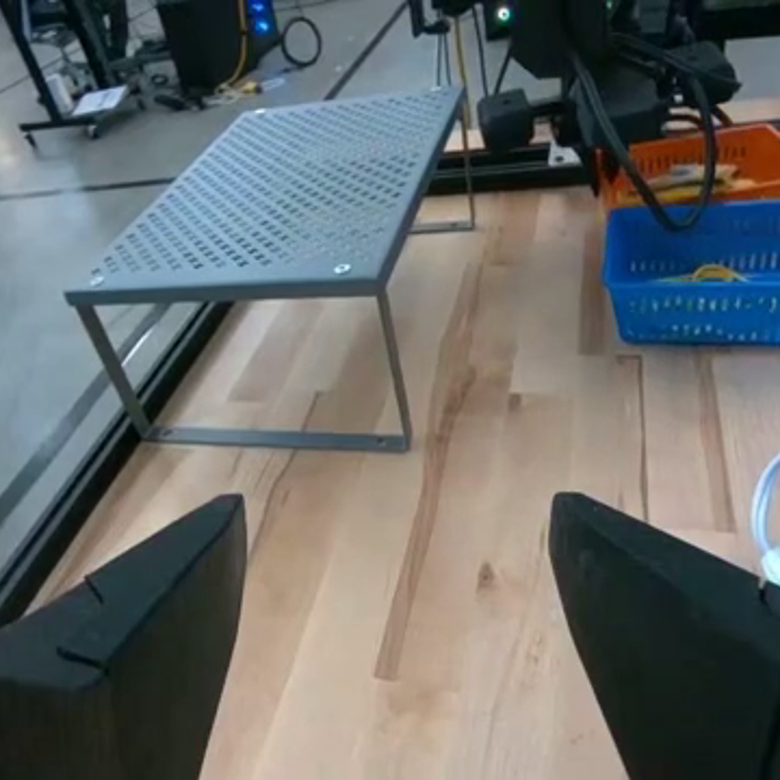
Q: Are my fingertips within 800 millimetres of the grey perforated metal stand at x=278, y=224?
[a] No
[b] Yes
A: b
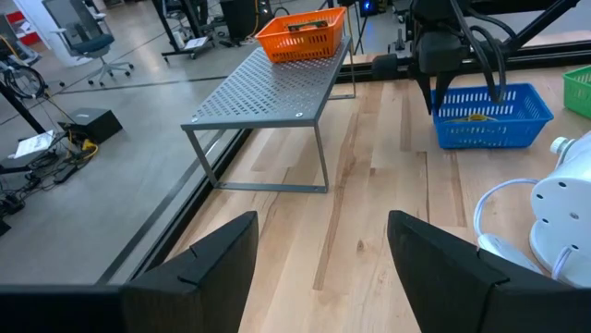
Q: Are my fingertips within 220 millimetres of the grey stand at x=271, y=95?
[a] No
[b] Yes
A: a
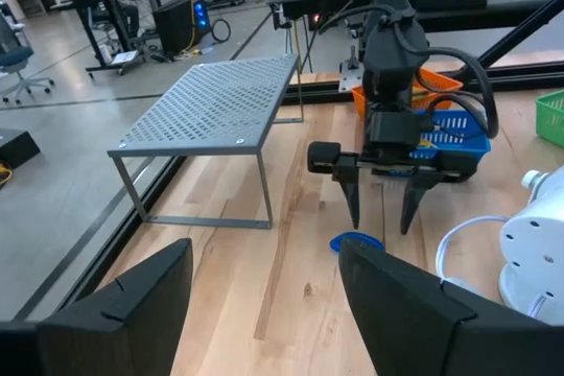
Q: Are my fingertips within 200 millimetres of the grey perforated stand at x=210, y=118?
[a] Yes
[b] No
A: b
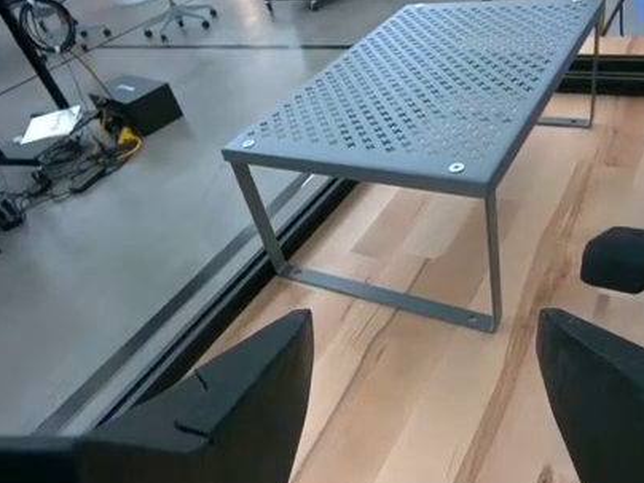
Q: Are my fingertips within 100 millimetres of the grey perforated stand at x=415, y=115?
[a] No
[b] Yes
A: a
